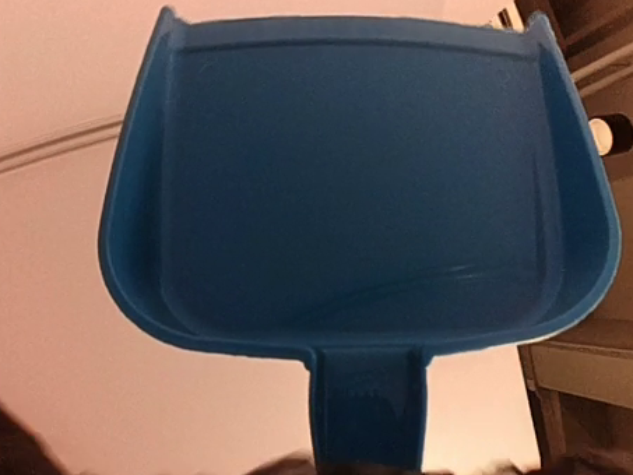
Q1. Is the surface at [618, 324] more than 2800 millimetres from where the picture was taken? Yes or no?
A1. no

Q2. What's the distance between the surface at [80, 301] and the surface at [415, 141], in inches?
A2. ~27.8 inches

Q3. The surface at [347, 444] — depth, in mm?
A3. ~84 millimetres

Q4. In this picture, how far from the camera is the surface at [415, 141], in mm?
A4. ~128 millimetres

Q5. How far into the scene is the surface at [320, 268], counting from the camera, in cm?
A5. ~11.8 centimetres

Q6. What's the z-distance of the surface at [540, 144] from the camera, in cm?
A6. ~12.6 centimetres

